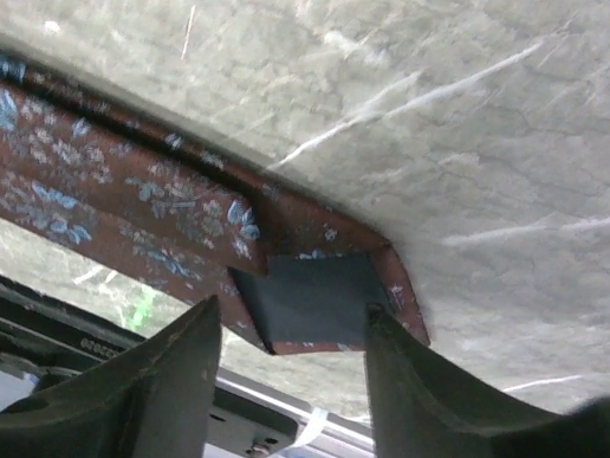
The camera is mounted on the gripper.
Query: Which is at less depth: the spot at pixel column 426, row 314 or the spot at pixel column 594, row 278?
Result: the spot at pixel column 594, row 278
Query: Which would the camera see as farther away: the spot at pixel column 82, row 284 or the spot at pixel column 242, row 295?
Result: the spot at pixel column 82, row 284
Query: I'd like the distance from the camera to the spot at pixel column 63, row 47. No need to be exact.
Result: 5 in
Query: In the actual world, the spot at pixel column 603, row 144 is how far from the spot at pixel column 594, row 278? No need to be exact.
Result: 2 in
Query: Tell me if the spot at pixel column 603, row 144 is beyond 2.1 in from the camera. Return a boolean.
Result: true
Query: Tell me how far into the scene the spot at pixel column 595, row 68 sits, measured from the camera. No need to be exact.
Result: 4 in
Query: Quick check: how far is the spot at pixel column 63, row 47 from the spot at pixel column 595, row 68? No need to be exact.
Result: 4 in
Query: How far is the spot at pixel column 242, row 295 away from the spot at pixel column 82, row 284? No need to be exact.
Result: 3 in
